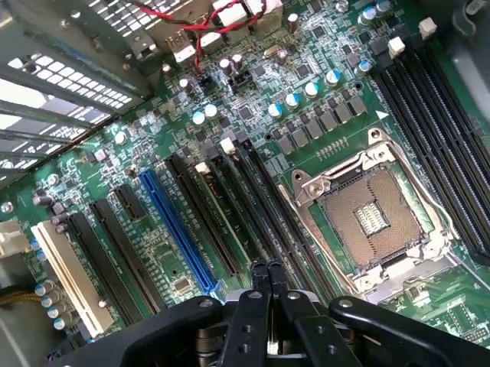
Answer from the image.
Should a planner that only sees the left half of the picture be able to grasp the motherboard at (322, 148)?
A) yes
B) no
B
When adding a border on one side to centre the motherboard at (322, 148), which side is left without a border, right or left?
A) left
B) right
A
